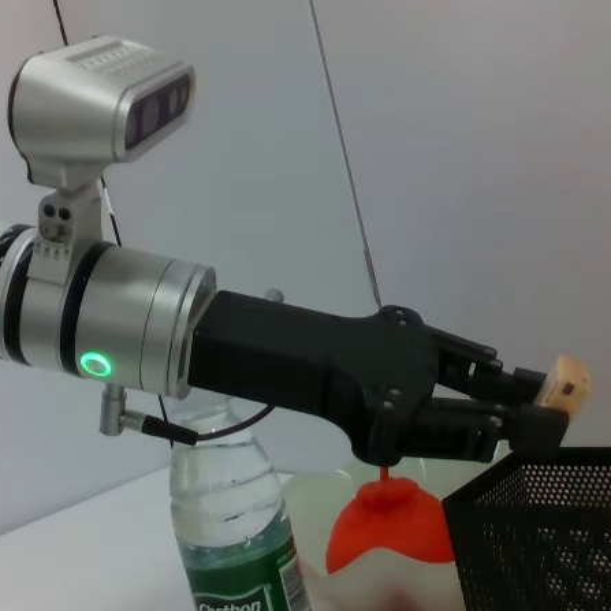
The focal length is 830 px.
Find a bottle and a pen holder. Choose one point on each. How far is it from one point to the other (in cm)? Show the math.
Bottle: pixel (234, 532), depth: about 41.4 cm
Pen holder: pixel (577, 562), depth: about 31.2 cm
Gap in the image plane: about 13.5 cm
Depth gap = 41.4 - 31.2 = 10.2 cm
Straight-line distance = sqrt(gap in the image plane^2 + depth gap^2) = sqrt(13.5^2 + 10.2^2) = 16.9 cm
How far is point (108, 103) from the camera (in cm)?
29.3
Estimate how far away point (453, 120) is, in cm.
58.6
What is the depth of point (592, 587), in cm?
31.1
